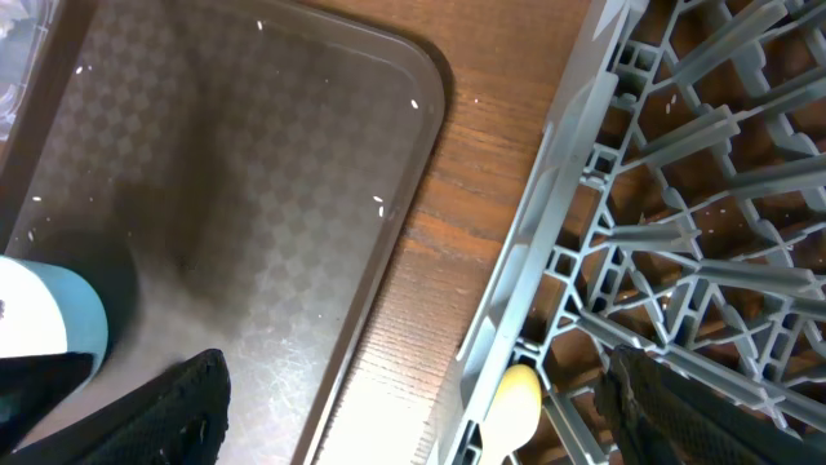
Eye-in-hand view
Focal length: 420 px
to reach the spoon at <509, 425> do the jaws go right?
yes
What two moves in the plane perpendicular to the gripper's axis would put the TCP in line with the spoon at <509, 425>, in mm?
right: 57 / down: 130
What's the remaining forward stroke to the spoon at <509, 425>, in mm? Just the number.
100
